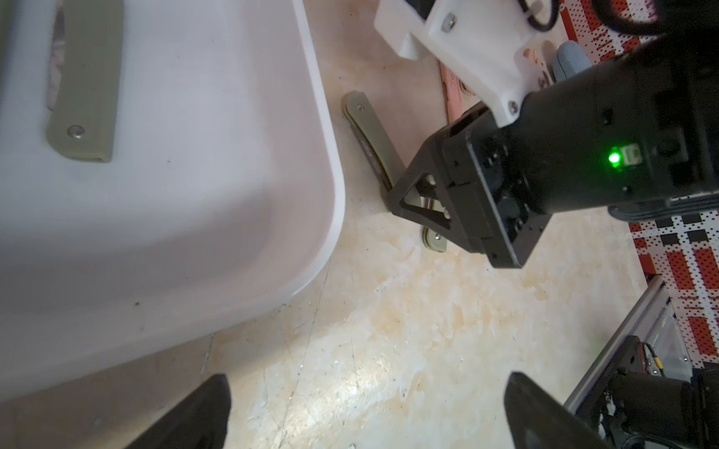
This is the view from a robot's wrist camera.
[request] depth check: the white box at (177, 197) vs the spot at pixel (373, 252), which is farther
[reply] The spot at pixel (373, 252) lies farther out.
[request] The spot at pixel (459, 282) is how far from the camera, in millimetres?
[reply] Roughly 249mm from the viewpoint.
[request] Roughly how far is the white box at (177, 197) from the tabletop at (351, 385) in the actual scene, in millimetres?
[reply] Just about 149mm.
